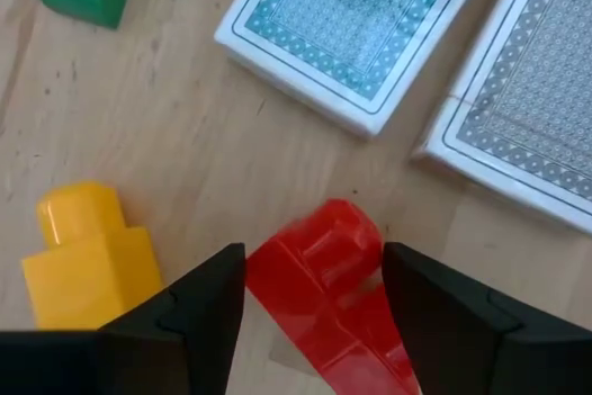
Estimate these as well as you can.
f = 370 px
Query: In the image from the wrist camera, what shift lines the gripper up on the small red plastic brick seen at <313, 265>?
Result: right: 0.0 inches / down: 0.1 inches
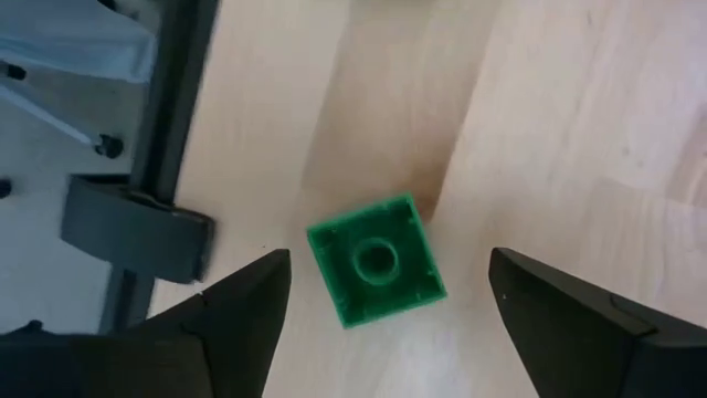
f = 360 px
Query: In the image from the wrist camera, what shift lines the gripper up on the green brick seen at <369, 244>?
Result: left: 0.2 inches / up: 0.1 inches
